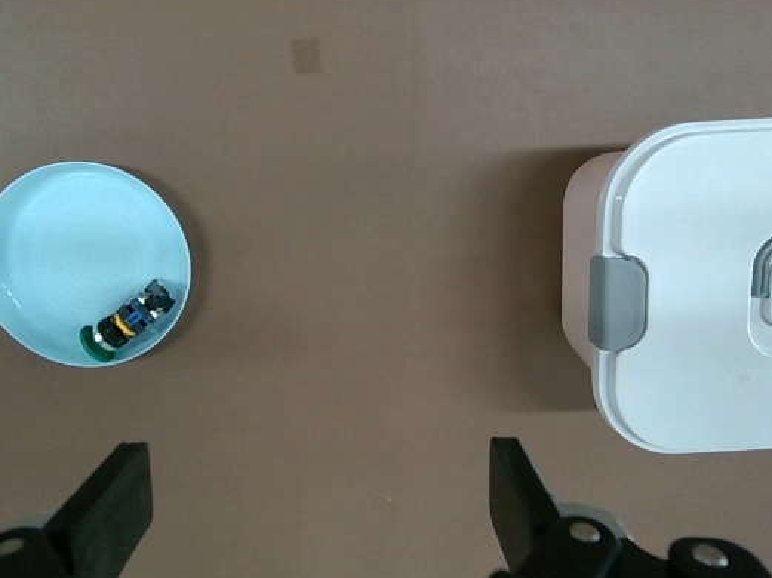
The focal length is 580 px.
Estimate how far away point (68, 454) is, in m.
0.55
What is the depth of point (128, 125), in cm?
50.3
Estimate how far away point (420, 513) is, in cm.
57.4
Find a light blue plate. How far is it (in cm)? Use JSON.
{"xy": [77, 234], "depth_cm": 51.5}
